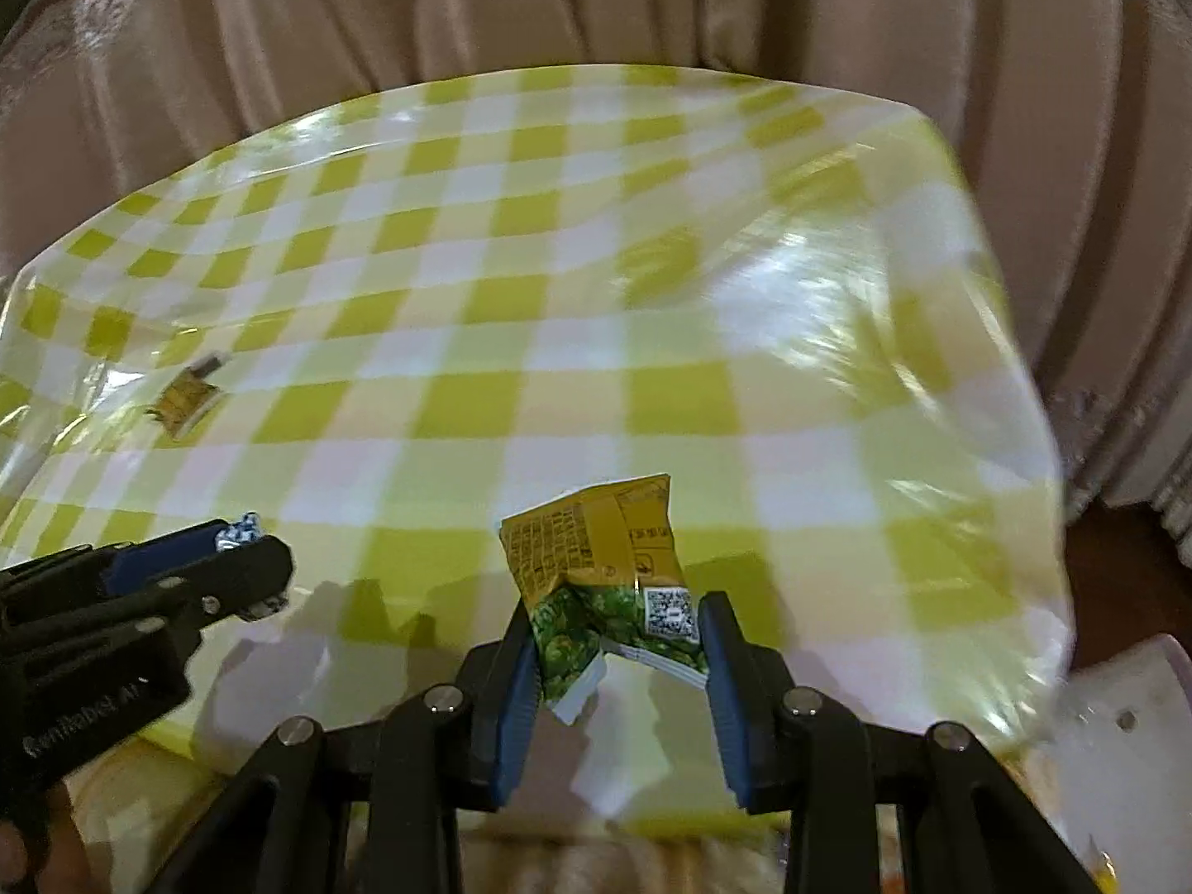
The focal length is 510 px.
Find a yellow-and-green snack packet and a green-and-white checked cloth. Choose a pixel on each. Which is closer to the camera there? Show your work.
Yellow-and-green snack packet: pixel (593, 561), depth ≈ 11.2 cm
Green-and-white checked cloth: pixel (483, 297), depth ≈ 33.5 cm
Comparison: 11.2 < 33.5
Answer: yellow-and-green snack packet
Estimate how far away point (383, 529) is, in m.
0.204
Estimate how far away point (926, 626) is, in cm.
17.0
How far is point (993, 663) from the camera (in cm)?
15.5
